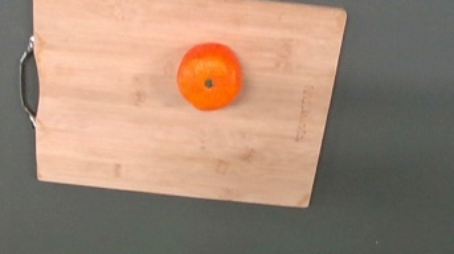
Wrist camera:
- viewer distance to the orange: 502 mm
- the orange grip opening: 63 mm
